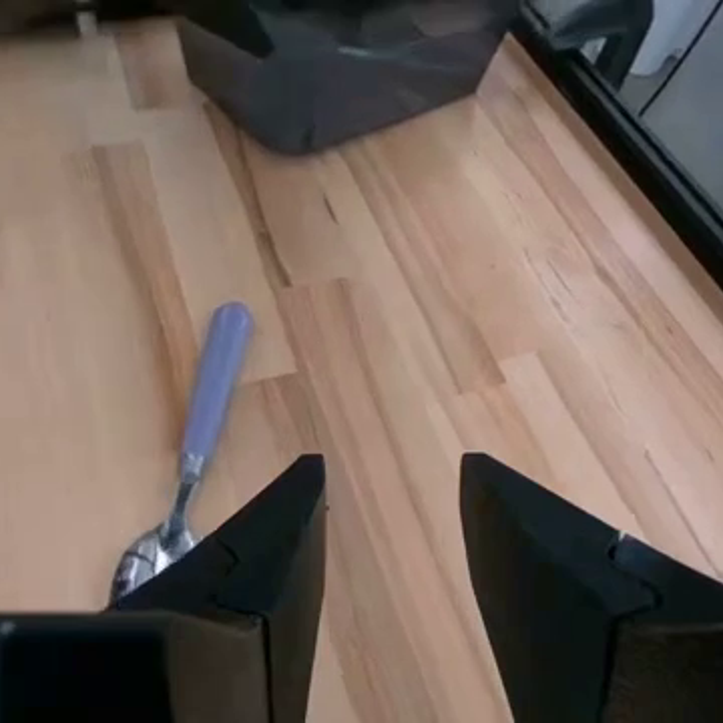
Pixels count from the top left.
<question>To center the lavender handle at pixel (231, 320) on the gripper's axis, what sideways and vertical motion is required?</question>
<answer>Move the gripper 6.3 cm to the left and 3.2 cm down.</answer>
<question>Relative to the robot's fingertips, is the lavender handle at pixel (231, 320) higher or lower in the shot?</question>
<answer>The lavender handle at pixel (231, 320) is higher in the shot.</answer>
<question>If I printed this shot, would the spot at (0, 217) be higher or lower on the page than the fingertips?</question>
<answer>The spot at (0, 217) is higher in the shot.</answer>
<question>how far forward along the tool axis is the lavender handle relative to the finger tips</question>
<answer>Estimated 20.0 cm.</answer>
